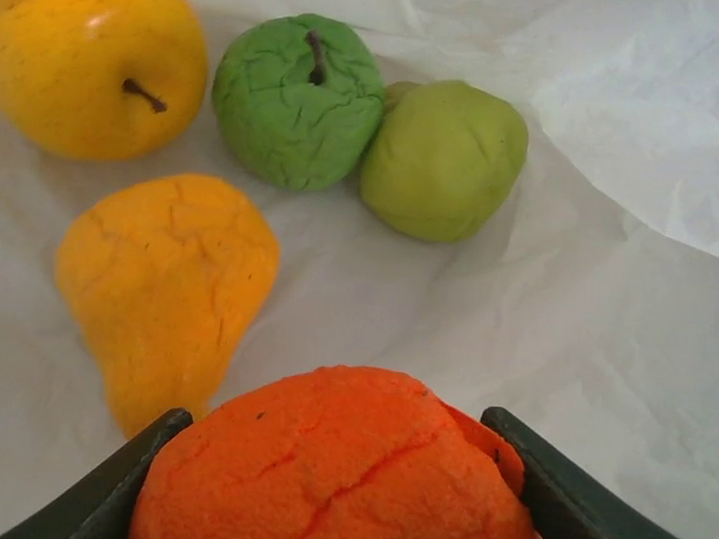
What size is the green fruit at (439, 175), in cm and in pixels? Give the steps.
Physical size ≈ 6.7 cm
Endpoints: (419, 237), (469, 86)
Size in the image = √((469 - 419)² + (237 - 86)²) = 159 px
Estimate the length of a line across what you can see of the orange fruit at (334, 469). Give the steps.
Physical size ≈ 5.7 cm
Endpoints: (150, 469), (522, 469)
Size in the image = 522 - 150 = 372 px
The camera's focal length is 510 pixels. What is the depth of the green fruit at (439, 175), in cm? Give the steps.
Depth = focal length × physical size / size in the image = 510 × 6.7 / 159 = 21.5 cm
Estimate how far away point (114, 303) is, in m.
0.150
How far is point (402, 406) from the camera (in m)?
0.079
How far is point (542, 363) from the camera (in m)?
0.237
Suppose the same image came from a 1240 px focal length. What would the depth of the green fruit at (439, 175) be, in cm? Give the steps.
Depth = focal length × physical size / size in the image = 1240 × 6.7 / 159 = 52.3 cm
